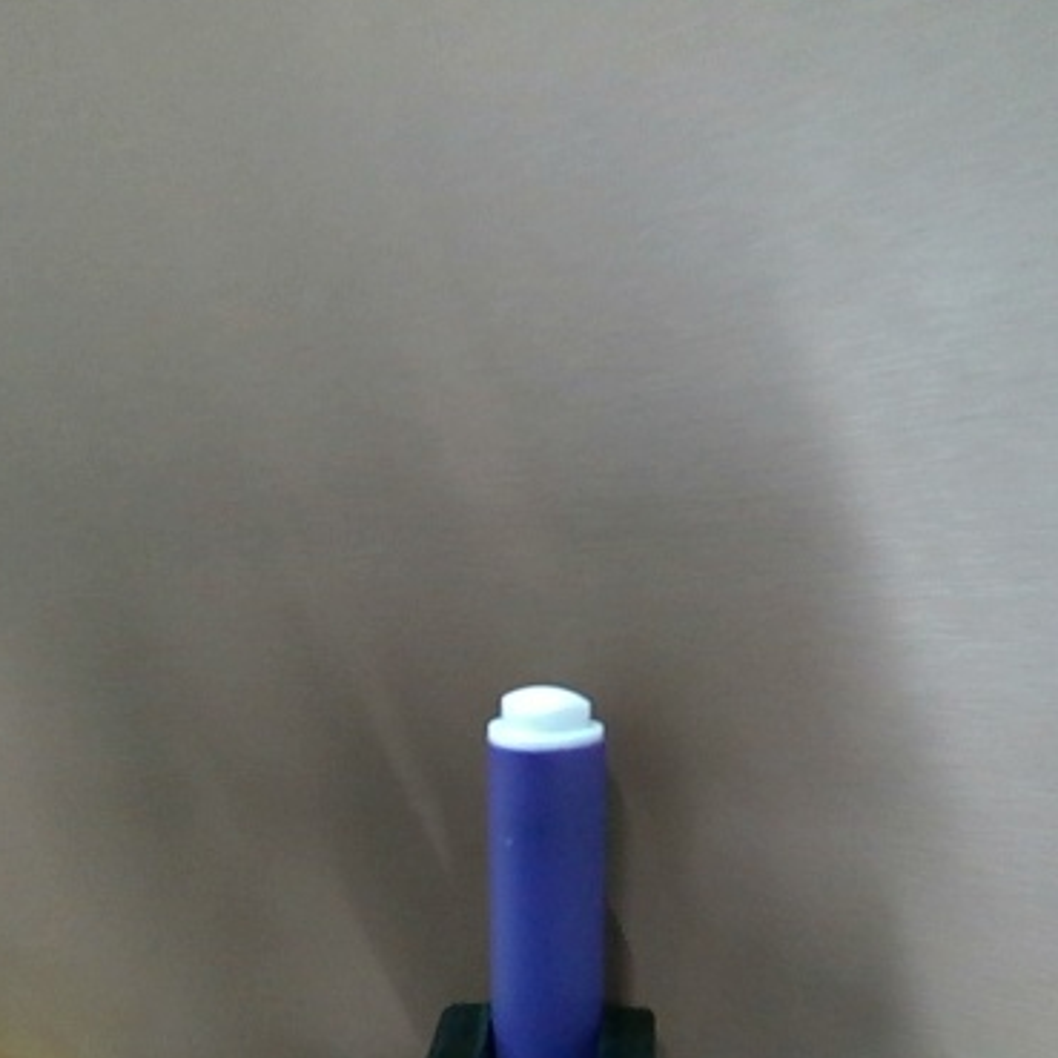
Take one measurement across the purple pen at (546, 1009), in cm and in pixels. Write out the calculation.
Real span ≈ 1.5 cm
Opposite edges: (491, 1009), (603, 1009)
Span in the image = 603 − 491 = 112 px
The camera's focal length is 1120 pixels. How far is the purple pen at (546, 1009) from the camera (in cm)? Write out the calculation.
Distance = focal length × real span ÷ span in the image = 1120 × 1.5 ÷ 112 = 15.0 cm
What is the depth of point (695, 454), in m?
0.151
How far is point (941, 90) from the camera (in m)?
0.141
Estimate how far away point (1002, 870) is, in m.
0.154
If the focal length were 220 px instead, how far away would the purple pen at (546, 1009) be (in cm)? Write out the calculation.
Distance = focal length × real span ÷ span in the image = 220 × 1.5 ÷ 112 = 2.9 cm
